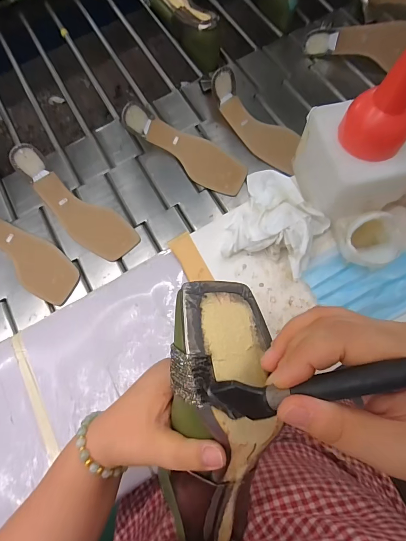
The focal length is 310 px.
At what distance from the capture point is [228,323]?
22.7cm

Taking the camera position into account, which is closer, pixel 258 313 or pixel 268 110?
pixel 258 313

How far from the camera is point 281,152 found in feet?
1.76

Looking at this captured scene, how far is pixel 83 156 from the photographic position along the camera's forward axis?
1.926 feet

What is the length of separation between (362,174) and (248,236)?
0.497 ft

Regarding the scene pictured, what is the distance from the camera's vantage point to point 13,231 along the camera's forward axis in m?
0.52

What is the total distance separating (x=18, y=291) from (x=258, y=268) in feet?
1.25

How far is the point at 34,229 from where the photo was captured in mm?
542

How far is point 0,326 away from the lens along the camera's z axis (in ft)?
1.60

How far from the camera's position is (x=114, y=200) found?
0.55 meters

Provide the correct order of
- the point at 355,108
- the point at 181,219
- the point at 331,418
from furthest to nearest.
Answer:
1. the point at 181,219
2. the point at 355,108
3. the point at 331,418

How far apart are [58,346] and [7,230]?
8.99 inches

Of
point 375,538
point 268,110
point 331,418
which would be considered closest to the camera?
point 331,418

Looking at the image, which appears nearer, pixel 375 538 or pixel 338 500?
pixel 375 538

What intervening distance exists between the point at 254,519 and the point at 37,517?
0.18 metres

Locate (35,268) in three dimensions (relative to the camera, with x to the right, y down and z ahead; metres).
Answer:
(-0.273, -0.003, 0.512)

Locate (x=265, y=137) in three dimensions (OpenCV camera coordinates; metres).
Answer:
(0.111, -0.233, 0.551)

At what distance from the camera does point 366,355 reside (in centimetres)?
15.5

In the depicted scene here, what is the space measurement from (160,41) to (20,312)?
0.81 metres

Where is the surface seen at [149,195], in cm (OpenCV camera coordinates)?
(-9.3, -13.0, 54.6)

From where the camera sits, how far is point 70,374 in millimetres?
417

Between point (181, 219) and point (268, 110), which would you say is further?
point (268, 110)

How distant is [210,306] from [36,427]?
0.33 metres
